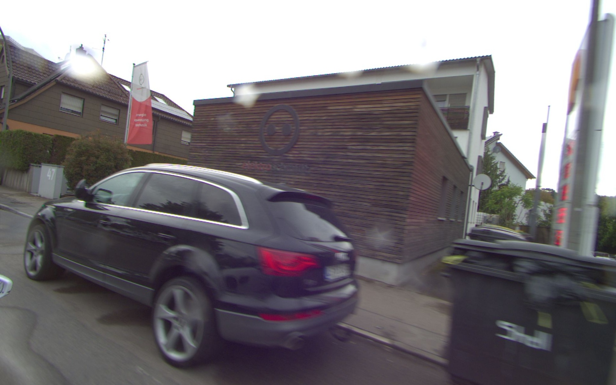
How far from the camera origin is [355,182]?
265 inches

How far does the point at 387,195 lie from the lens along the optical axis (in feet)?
20.9

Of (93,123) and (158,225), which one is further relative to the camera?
(93,123)

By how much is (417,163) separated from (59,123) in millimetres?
22474

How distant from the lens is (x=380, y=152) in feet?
21.2

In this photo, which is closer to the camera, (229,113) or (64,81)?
(229,113)

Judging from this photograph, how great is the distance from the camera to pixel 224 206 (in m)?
3.25

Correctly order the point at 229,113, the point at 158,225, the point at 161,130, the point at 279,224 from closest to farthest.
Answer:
the point at 279,224 < the point at 158,225 < the point at 229,113 < the point at 161,130

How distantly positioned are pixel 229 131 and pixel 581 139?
24.6ft

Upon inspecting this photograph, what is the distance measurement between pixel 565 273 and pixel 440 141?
6.32 metres

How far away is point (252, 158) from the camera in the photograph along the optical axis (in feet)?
27.1

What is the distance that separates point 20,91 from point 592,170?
1096 inches

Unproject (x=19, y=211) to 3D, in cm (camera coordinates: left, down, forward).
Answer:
(925, 32, 1009)

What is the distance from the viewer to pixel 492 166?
34.8 metres

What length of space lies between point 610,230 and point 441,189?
76.3m

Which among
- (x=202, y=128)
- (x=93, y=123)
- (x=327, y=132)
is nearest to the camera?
(x=327, y=132)

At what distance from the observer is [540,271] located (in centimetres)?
235

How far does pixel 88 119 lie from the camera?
2089 cm

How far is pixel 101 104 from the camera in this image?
70.5ft

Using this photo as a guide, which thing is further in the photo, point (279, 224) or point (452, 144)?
point (452, 144)

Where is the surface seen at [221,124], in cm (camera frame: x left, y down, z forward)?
(248, -207, 896)

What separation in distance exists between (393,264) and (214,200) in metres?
4.18

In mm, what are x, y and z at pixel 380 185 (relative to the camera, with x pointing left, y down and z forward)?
(-1453, -298, 6481)
